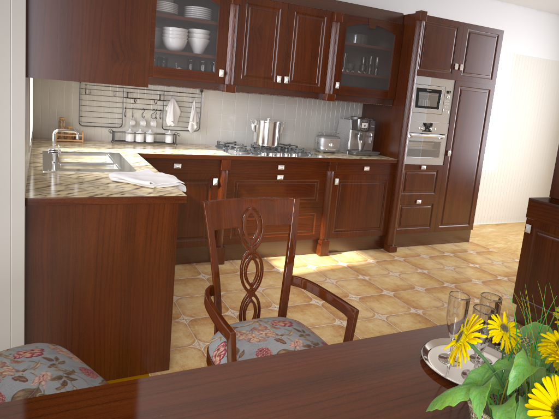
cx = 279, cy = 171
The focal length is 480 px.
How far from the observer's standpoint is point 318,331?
2667mm

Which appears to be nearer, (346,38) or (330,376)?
(330,376)

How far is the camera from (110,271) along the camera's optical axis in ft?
6.53

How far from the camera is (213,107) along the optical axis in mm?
3949

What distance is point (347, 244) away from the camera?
411 cm

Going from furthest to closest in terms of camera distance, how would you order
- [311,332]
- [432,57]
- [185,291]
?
[432,57] > [185,291] > [311,332]

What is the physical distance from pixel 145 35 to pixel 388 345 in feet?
4.79

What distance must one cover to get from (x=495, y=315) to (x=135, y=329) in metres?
1.61

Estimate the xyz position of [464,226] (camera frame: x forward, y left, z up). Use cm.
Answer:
(466, -179, -54)

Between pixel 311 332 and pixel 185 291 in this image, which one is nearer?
pixel 311 332

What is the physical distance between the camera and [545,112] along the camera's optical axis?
5.73 m

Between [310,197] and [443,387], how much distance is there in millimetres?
2918

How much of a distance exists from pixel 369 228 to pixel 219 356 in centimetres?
296

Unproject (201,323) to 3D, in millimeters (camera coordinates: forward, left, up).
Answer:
(2647, 430, -836)

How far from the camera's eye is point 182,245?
3.44 m

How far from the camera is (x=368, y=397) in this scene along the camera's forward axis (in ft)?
2.85

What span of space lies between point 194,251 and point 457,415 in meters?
2.83

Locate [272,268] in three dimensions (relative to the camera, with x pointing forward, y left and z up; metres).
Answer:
(3.56, 0.05, -0.72)

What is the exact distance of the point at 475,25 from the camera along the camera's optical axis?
4.25 m

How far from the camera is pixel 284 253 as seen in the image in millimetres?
3847

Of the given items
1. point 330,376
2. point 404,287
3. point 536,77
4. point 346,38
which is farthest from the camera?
point 536,77

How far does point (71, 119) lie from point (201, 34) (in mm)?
1139

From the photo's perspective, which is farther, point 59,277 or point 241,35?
point 241,35
